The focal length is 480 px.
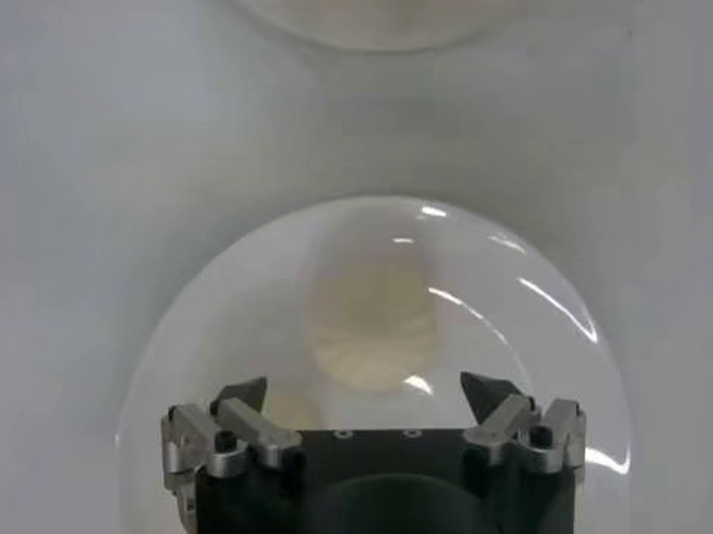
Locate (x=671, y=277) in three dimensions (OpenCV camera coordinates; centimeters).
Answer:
(22.1, 0.8, 33.8)

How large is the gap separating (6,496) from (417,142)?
0.335m

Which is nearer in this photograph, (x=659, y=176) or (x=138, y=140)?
(x=138, y=140)

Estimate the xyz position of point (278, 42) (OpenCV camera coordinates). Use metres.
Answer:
(-0.051, -0.145, 0.311)

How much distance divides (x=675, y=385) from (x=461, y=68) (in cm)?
26.5

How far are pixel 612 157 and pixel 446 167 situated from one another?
11.9cm

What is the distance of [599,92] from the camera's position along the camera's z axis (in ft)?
1.106

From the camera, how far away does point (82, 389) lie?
284mm

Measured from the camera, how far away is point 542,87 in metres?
0.332

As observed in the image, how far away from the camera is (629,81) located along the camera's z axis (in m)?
0.340

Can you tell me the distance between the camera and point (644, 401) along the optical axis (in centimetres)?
33.3

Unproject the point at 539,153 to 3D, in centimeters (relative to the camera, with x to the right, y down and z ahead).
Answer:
(12.5, -7.8, 33.0)

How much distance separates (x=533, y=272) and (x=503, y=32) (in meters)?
0.166

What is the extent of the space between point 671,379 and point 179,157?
1.199 ft

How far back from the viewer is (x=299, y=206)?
0.308 metres

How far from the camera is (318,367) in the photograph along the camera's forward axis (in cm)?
29.9

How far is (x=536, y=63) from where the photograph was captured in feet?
1.090

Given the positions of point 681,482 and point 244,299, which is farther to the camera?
point 681,482

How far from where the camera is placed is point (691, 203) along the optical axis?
342 millimetres

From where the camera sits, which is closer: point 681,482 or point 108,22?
point 108,22

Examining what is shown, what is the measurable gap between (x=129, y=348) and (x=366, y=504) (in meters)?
0.219
